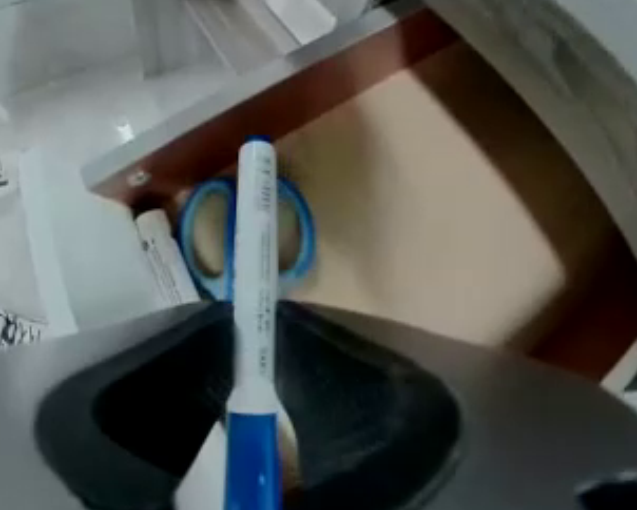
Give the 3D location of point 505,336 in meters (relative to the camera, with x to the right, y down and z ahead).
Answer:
(0.102, 0.049, 0.177)

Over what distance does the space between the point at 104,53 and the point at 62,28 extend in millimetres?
131

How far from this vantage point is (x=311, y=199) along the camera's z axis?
0.550 ft

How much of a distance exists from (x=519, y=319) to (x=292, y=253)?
0.13 meters

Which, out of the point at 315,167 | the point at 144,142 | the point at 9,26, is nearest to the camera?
the point at 144,142

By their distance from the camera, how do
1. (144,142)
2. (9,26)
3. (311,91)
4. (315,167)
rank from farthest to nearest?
(9,26), (315,167), (311,91), (144,142)

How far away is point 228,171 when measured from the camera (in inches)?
6.26

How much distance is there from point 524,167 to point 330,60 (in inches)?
5.05

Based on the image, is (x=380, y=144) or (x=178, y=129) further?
(x=380, y=144)

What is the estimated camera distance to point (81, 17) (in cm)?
48.3

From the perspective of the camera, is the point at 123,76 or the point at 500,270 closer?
the point at 500,270

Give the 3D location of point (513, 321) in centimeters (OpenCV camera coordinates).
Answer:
(10.7, 4.1, 17.7)

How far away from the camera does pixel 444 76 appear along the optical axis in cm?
16.3

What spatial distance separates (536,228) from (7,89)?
1.03 metres

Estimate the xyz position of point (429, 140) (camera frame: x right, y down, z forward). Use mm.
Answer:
(63, -59, 167)

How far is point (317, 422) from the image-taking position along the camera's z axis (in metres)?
0.10

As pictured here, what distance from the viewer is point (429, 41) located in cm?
14.6

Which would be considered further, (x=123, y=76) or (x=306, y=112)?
(x=123, y=76)

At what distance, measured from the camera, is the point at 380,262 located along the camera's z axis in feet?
0.57

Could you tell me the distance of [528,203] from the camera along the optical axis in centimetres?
17.2

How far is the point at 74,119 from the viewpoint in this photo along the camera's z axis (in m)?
0.56

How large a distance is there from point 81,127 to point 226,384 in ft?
2.44

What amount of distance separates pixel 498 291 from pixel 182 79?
0.75 m
